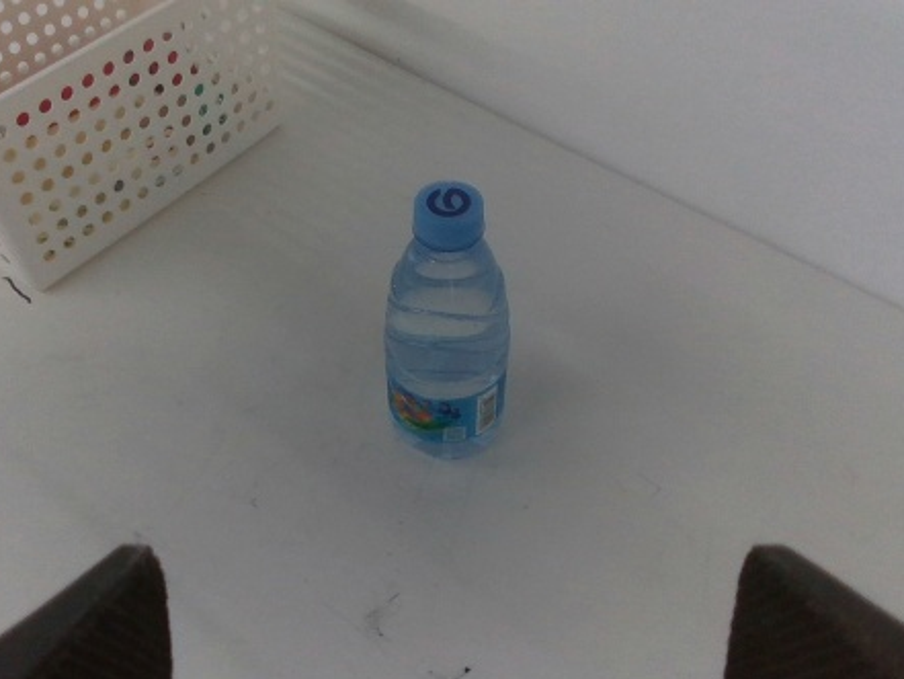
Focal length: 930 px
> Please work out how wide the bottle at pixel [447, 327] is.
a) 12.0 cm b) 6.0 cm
b
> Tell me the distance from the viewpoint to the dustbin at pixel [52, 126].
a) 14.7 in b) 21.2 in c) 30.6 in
b
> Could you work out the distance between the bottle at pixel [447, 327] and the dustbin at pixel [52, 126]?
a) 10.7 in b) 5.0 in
a
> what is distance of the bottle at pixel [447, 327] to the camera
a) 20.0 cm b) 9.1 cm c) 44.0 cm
c
